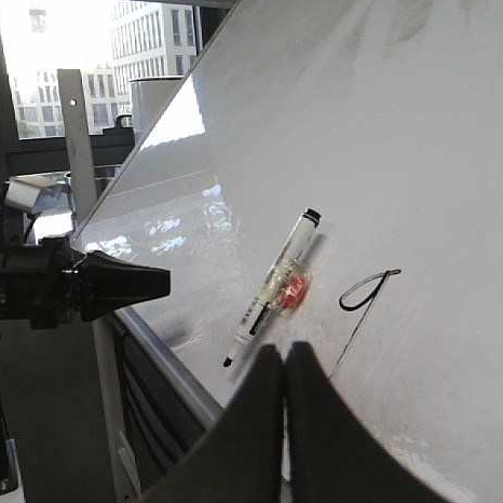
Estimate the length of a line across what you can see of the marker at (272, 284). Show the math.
Physical size ≈ 13.6 cm
Edge pixels: (228, 366), (314, 210)
Size in the image = √((314 − 228)² + (366 − 210)²) = 178 px
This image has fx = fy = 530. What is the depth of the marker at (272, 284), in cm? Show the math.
Distance from the camera = focal length × physical size ÷ size in the image = 530 × 13.6 ÷ 178 = 40.5 cm
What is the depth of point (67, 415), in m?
1.06
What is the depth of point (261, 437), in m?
0.08
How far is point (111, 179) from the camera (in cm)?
94.1
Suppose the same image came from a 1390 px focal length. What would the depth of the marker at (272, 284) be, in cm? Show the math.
Distance from the camera = focal length × physical size ÷ size in the image = 1390 × 13.6 ÷ 178 = 106.2 cm
